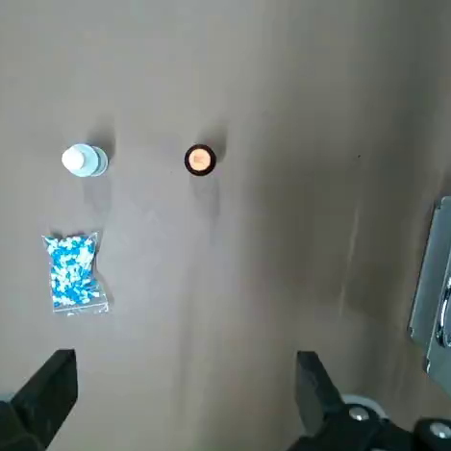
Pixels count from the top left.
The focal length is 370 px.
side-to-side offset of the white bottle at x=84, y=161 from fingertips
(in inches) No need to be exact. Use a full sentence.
The off-center distance of the white bottle at x=84, y=161 from the gripper centerline is 7 in to the left.

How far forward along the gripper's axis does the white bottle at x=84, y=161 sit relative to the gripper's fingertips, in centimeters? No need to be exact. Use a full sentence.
In the gripper's forward direction, the gap from the tips to the white bottle at x=84, y=161 measures 36 cm.

